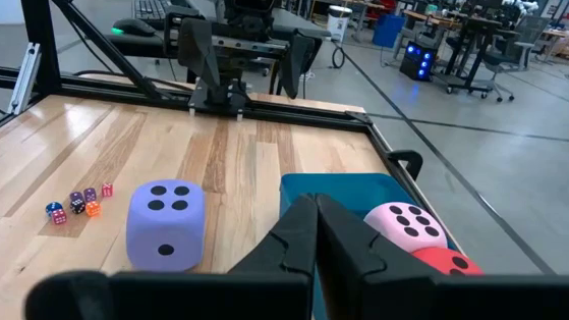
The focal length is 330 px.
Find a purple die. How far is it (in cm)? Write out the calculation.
Position in the image: (165, 223)
Endpoints: (126, 225), (204, 225)
Span in the image = 204 - 126 = 78 px
Real span ≈ 7.8 cm
Distance from the camera = focal length × real span / span in the image = 330 × 7.8 / 78 = 33.0 cm
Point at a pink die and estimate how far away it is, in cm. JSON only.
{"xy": [400, 220], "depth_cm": 40.1}
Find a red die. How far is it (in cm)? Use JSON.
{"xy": [446, 260], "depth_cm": 35.5}
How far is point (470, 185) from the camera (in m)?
2.359
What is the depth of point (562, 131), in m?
3.744
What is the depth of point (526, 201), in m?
2.312
